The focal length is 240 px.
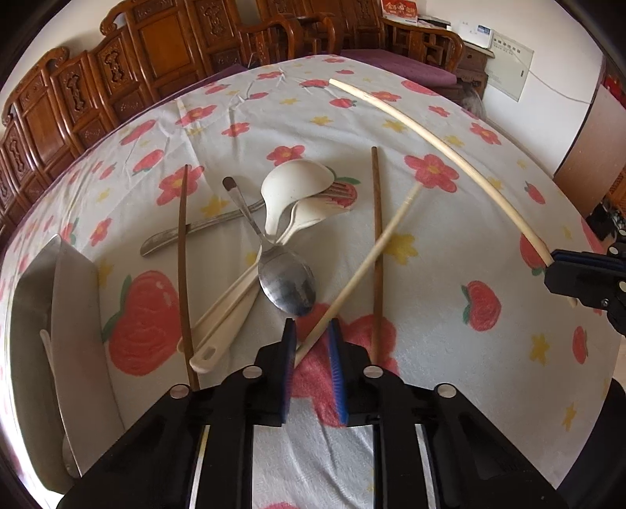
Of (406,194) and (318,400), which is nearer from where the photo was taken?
(318,400)

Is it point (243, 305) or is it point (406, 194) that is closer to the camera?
point (243, 305)

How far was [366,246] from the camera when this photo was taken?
0.155 m

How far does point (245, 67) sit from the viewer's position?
73.5 centimetres

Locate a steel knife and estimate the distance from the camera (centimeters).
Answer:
(166, 237), 16.7 centimeters

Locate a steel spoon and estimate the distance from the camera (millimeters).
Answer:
[287,282], 135 millimeters

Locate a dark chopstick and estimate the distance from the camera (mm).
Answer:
(379, 280), 142 mm

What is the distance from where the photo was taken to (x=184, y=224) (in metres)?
0.171

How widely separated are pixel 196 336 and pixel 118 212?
18.6 cm

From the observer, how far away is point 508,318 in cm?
12.2

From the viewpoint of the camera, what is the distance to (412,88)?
306 millimetres

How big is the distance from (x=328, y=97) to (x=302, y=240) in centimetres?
24.8

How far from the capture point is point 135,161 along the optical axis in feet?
0.792

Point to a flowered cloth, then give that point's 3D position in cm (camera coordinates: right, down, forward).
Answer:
(450, 352), at (8.1, 5.1, 11.8)

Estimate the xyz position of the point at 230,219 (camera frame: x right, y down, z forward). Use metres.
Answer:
(-0.062, -0.036, 0.172)

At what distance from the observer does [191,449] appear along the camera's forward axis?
0.169ft

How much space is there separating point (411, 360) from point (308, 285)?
7.3 centimetres

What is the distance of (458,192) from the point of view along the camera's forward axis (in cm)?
17.7

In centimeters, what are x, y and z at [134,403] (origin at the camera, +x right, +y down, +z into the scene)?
(-11.9, 9.1, 10.7)

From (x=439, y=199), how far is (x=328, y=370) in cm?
15.6

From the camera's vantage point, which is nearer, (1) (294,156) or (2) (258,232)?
(2) (258,232)

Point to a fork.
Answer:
(336, 192)

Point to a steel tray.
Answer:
(74, 313)
